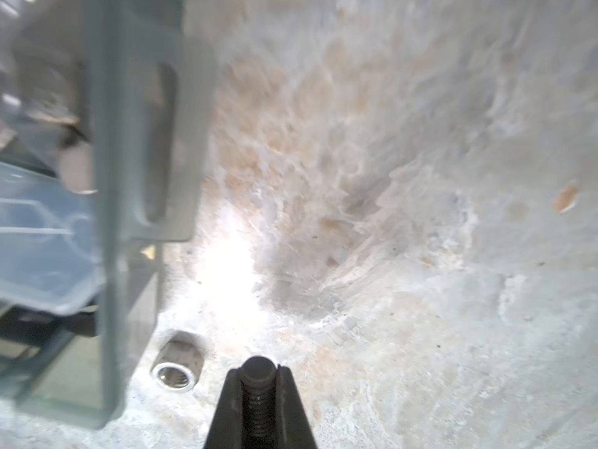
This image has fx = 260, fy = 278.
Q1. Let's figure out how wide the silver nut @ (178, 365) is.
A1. 2.4 centimeters

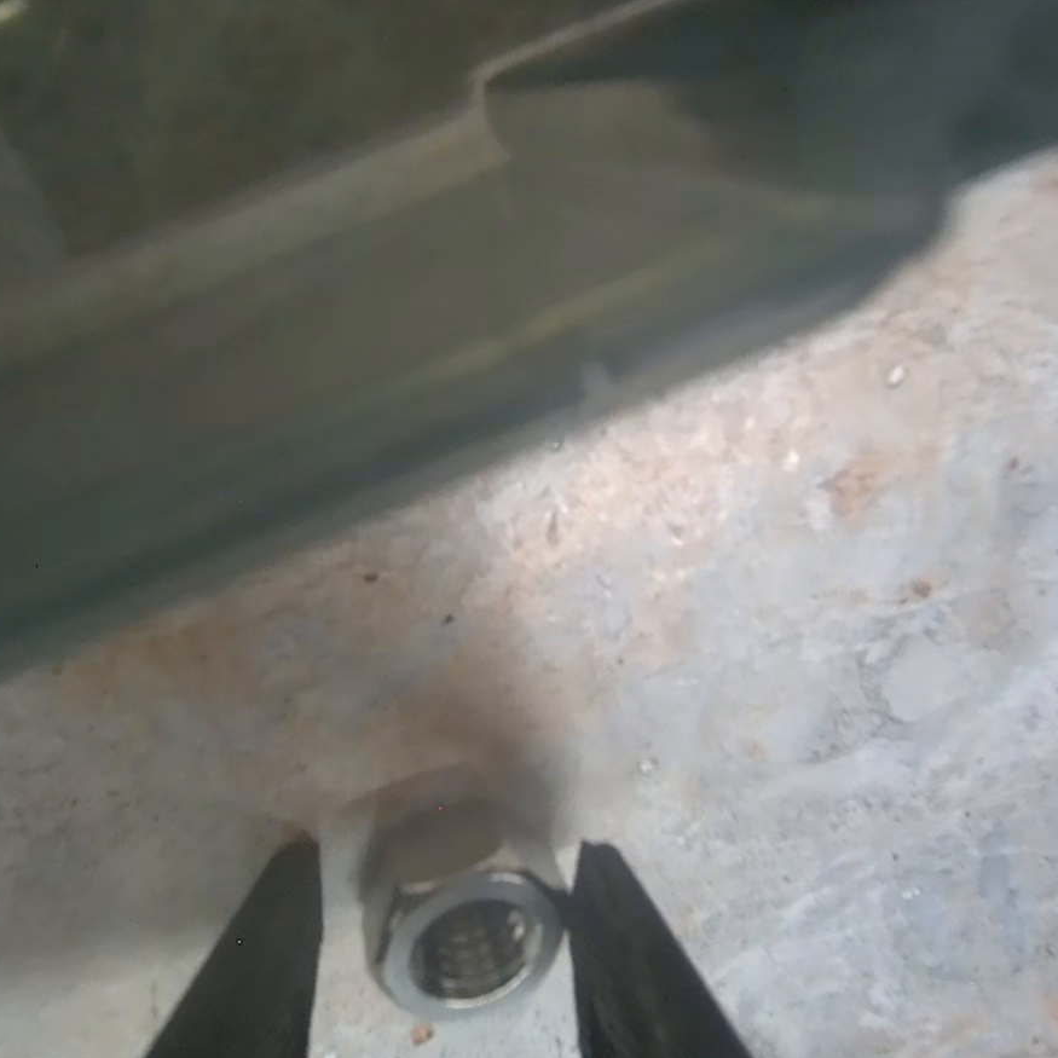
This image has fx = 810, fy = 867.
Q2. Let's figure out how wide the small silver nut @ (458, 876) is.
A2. 2.2 centimeters

